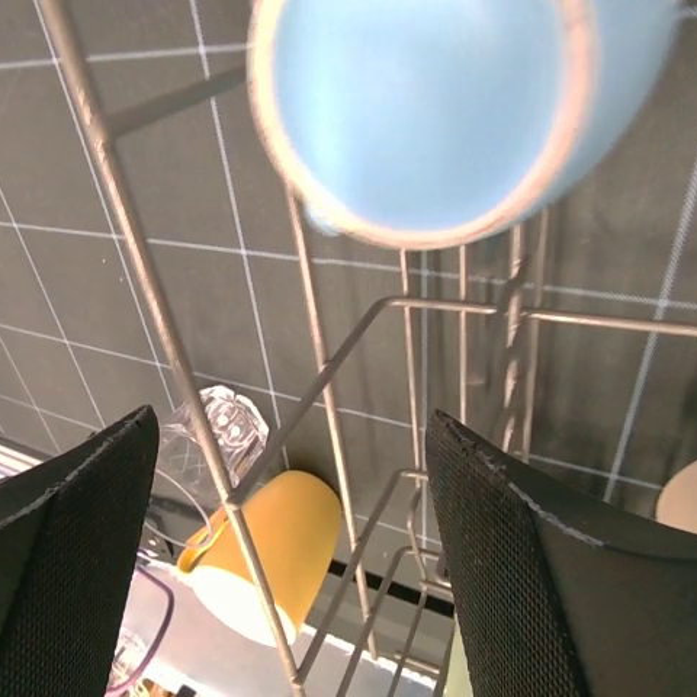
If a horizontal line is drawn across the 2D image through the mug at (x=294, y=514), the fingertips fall above it.
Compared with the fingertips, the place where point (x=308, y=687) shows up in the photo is lower.
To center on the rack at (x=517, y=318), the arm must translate right.
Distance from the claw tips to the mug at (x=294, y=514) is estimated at 26.3 cm.
